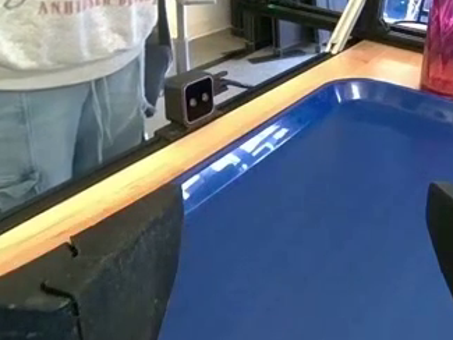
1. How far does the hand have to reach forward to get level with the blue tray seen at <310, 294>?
0.145 m
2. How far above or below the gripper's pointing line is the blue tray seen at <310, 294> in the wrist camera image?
down 0.155 m
